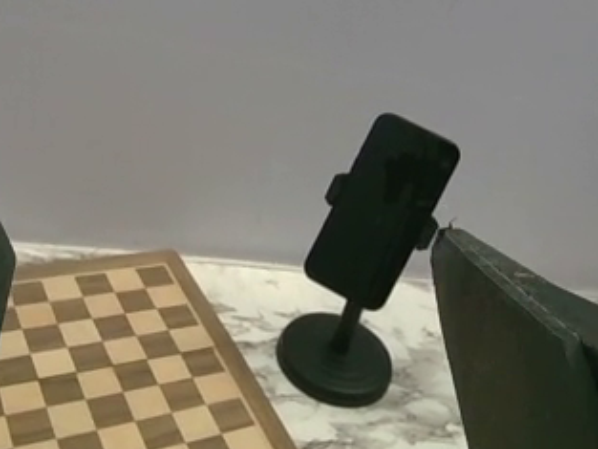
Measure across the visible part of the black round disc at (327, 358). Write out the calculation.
True size: about 10.8 cm
Edge pixels: (279, 340), (388, 381)
Size in pixels = sqrt((388 - 279)^2 + (381 - 340)^2) = 116 px
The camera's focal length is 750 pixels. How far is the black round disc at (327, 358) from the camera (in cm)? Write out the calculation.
Depth = focal length * true size / size in pixels = 750 * 10.8 / 116 = 69.8 cm
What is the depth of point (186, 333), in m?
0.673
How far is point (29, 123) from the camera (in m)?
0.713
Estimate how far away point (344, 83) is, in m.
0.741
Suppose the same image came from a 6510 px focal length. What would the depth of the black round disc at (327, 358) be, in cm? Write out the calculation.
Depth = focal length * true size / size in pixels = 6510 * 10.8 / 116 = 606.1 cm
